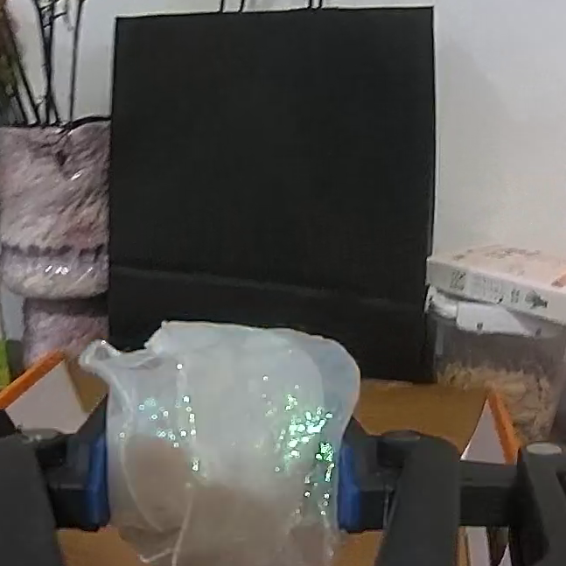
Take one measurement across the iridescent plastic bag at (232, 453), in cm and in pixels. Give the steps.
Actual size ≈ 4.0 cm
Edges: (108, 453), (337, 453)
Size in the image = 337 − 108 = 229 px
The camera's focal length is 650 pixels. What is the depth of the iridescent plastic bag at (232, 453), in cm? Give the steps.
Distance from the camera = focal length × actual size ÷ size in the image = 650 × 4.0 ÷ 229 = 11.4 cm
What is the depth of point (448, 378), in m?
0.454
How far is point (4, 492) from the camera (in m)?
0.078
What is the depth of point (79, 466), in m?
0.097
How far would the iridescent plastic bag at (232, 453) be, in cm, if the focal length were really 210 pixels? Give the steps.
Distance from the camera = focal length × actual size ÷ size in the image = 210 × 4.0 ÷ 229 = 3.7 cm
